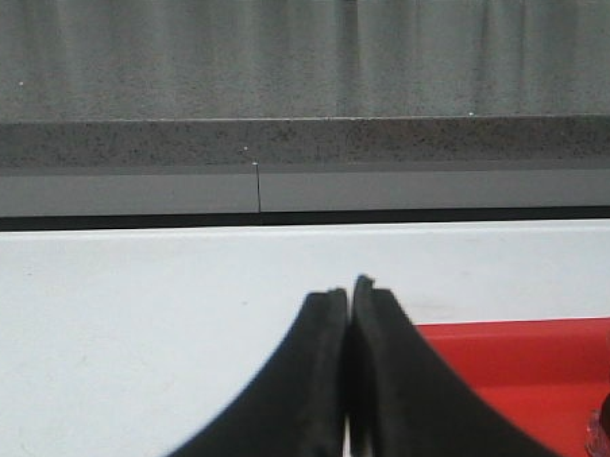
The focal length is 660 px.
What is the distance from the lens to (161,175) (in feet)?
1.850

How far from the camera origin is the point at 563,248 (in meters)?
0.524

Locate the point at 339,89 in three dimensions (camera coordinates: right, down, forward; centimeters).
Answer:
(3.2, -12.8, 60.3)

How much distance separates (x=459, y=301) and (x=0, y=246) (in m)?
0.369

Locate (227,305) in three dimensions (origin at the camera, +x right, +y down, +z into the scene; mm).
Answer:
(-54, 53, 473)

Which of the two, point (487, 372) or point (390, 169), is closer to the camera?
point (487, 372)

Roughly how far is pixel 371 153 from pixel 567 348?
0.752ft

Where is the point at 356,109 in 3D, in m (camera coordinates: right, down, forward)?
(0.044, -0.100, 0.549)

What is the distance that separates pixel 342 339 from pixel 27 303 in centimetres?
43.1

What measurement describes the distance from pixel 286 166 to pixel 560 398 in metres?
0.281

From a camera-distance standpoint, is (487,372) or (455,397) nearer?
(455,397)

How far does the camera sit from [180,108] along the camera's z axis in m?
0.559

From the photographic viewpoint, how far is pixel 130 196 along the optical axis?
0.574 meters

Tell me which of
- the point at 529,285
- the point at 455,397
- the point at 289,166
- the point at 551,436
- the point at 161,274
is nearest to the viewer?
the point at 455,397

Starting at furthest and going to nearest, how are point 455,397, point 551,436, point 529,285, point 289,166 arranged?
point 289,166, point 529,285, point 551,436, point 455,397

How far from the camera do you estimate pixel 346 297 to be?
0.118 meters

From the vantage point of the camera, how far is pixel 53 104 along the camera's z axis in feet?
1.897

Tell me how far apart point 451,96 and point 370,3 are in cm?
51.5

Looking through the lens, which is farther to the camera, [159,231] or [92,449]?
[159,231]

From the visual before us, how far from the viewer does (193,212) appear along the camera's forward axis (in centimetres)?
58.3

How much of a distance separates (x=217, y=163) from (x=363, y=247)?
5.48 inches

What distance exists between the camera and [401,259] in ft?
1.707

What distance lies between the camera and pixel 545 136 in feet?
1.732
